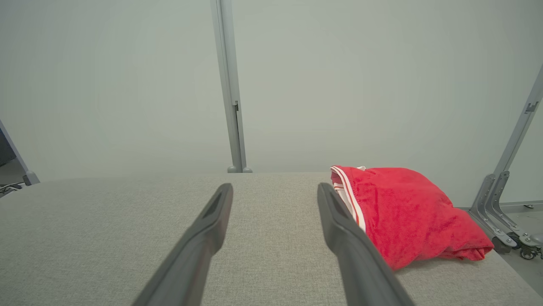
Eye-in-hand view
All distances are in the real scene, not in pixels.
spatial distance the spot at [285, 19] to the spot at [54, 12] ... 0.778 m
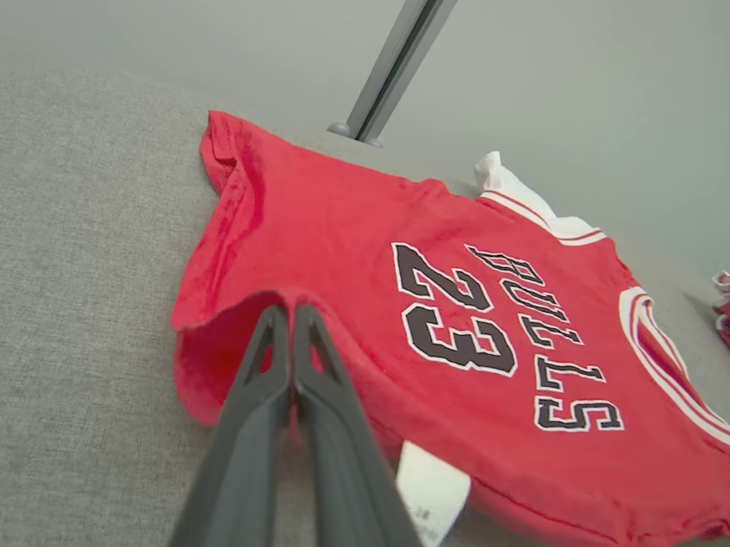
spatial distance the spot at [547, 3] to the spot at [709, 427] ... 0.589 m
